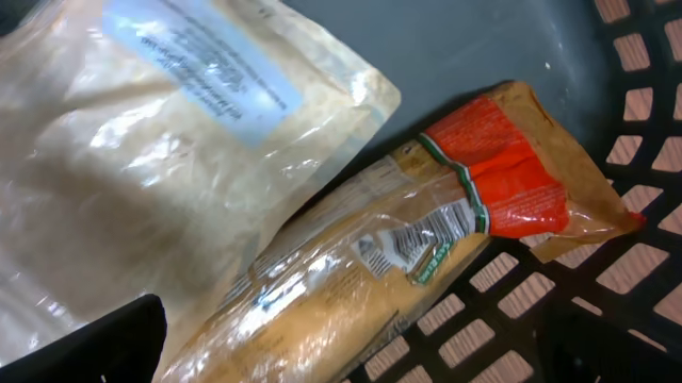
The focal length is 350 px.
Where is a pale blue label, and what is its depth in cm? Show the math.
Location: (178, 33)
Edges: (179, 84), (230, 21)
Apparent size = sqrt((230 - 179)^2 + (84 - 21)^2) = 81 px
Physical size ≈ 3.2 cm
Distance from the camera = focal length * physical size / apparent size = 350 * 3.2 / 81 = 13.8 cm
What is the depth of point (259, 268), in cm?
14.8
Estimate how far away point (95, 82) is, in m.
0.129
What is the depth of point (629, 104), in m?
0.185
